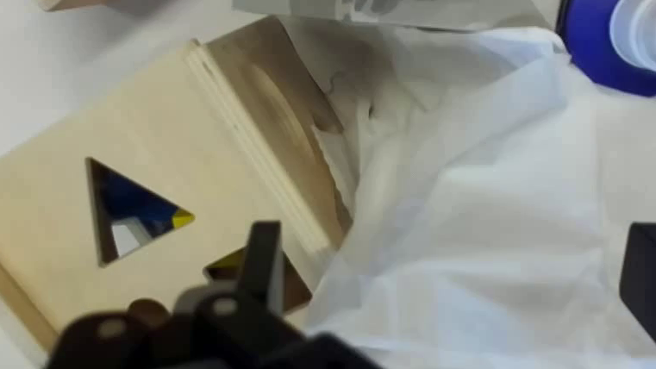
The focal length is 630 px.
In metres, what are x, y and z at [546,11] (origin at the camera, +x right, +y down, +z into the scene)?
(0.069, -0.055, 0.200)

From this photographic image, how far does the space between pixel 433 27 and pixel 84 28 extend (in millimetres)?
226

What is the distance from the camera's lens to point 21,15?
0.356 metres

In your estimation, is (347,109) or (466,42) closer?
(466,42)

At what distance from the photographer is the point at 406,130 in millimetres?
254

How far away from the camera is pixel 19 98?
0.372m

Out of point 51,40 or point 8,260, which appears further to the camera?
point 51,40

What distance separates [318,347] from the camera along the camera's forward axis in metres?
0.097

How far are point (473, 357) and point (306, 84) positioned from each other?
0.164 m

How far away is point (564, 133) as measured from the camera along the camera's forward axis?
0.626ft

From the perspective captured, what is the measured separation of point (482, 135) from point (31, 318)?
0.637ft

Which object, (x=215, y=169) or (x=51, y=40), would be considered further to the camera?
(x=51, y=40)

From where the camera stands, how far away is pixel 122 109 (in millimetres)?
231

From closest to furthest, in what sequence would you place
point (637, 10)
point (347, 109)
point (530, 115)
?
point (637, 10) → point (530, 115) → point (347, 109)

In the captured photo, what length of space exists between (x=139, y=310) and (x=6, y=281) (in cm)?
5.5

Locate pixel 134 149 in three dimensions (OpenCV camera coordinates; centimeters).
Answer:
(-7.2, -1.3, 23.6)

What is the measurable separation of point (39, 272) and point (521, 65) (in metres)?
0.202

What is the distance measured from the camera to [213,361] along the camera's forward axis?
0.365 ft

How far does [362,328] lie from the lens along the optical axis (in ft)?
0.704

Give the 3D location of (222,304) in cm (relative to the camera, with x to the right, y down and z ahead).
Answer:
(-1.9, 2.2, 11.6)

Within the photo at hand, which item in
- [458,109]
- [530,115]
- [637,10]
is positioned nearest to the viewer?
[637,10]

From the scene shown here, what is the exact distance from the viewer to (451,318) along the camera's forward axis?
0.209 metres

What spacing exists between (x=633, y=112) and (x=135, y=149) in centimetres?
17.1
